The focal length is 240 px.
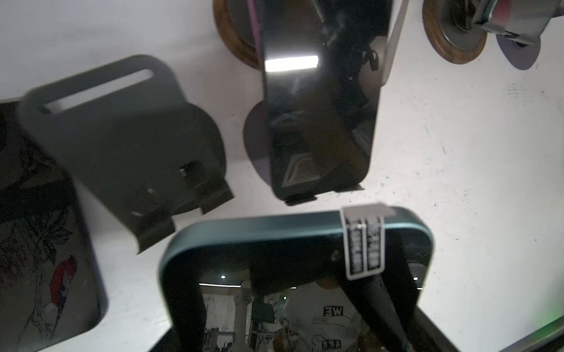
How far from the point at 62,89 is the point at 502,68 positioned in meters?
0.417

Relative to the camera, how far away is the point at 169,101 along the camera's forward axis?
0.116 metres

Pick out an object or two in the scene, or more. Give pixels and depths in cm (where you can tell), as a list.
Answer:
- empty dark stand (121, 138): 11.4 cm
- teal-edged phone (257, 236)

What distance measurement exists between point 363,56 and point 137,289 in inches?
8.32

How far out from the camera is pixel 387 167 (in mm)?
232

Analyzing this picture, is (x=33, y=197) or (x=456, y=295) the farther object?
(x=456, y=295)

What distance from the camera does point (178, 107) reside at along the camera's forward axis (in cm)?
11.9

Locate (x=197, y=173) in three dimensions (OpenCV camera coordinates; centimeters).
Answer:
(-4.8, -0.2, 14.2)

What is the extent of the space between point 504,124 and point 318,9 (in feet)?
1.018

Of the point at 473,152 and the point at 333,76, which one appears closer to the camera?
the point at 333,76

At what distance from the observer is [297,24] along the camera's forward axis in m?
0.109

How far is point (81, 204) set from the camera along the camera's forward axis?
177 mm

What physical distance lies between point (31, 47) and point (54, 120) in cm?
12.9

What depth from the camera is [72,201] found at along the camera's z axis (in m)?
0.172

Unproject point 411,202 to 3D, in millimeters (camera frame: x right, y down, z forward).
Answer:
(136, 25, 238)

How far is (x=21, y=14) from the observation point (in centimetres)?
17.4

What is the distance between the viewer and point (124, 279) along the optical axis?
0.183 meters

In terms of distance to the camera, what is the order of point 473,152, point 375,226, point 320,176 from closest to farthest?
point 375,226, point 320,176, point 473,152
